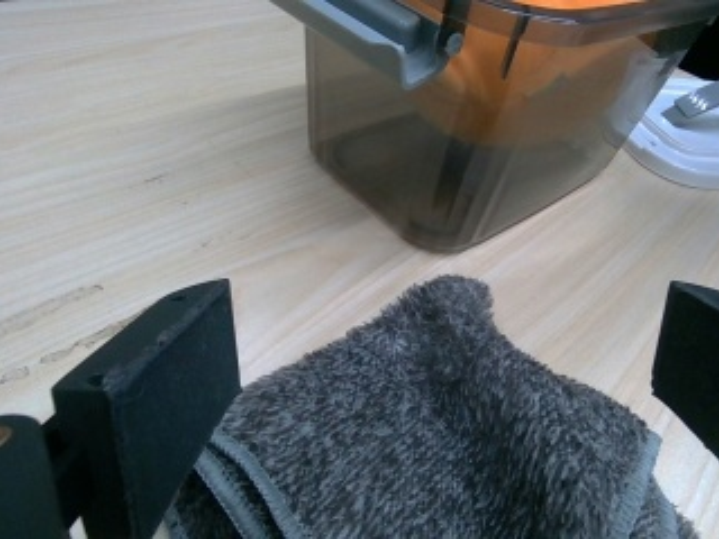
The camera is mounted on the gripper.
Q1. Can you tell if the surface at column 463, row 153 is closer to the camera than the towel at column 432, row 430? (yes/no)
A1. No.

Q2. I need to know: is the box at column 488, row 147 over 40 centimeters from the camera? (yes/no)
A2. No.

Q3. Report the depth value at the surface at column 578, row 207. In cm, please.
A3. 30.9 centimeters.

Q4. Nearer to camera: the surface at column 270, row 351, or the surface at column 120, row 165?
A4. The surface at column 270, row 351.

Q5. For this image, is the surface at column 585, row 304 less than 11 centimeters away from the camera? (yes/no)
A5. No.

